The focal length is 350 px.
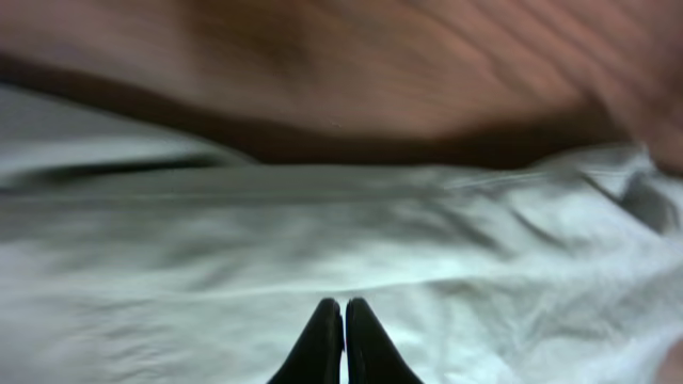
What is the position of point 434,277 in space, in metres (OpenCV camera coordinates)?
(0.051, 0.048, 0.195)

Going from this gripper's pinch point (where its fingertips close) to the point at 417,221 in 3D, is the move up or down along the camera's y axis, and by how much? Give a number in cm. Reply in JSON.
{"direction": "up", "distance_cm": 1.9}

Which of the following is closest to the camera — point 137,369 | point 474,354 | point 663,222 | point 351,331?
point 351,331

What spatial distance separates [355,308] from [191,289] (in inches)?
3.77

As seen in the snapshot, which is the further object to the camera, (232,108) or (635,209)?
(635,209)

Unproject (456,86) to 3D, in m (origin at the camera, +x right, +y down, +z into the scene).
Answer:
(0.057, -0.054, 0.176)

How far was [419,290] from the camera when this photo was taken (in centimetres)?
19.7

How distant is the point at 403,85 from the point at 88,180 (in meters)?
0.139

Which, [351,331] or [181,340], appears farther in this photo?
[181,340]

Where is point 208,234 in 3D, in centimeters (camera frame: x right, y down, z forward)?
(-5.7, 1.7, 14.5)

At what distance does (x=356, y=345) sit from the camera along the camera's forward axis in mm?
67

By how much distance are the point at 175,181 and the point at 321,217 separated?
0.204ft

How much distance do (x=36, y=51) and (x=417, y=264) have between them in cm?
18.1

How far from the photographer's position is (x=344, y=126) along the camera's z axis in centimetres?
16.4

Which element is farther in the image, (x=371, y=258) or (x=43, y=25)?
(x=371, y=258)

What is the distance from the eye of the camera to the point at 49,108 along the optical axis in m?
0.119

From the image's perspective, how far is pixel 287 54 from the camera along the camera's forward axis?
14.5 centimetres

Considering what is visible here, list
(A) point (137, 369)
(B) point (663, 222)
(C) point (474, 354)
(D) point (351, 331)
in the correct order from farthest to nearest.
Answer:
(B) point (663, 222) → (C) point (474, 354) → (A) point (137, 369) → (D) point (351, 331)

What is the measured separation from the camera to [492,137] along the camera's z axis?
0.194m

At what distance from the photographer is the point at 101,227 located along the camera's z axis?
0.136 m

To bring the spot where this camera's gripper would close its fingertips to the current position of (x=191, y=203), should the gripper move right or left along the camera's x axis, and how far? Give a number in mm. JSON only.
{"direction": "left", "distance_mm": 61}

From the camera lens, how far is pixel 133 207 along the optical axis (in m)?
0.138

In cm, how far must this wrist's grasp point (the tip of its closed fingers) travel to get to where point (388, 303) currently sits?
10.4

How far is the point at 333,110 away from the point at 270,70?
0.033 metres

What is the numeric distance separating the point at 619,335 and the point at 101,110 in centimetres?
38.7

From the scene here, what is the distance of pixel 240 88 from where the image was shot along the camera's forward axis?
14.4 centimetres

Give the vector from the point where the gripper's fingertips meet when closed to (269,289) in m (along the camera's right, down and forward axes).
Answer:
(-0.033, 0.010, 0.062)
